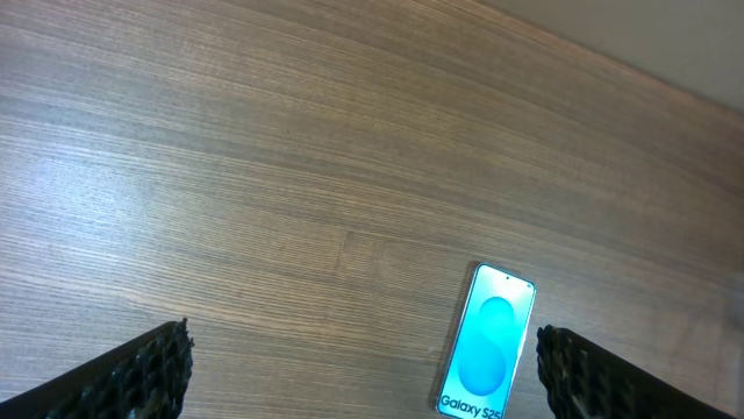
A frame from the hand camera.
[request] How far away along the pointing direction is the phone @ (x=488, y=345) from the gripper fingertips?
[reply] 19.9 cm
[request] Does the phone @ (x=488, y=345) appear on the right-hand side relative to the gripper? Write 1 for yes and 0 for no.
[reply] 1
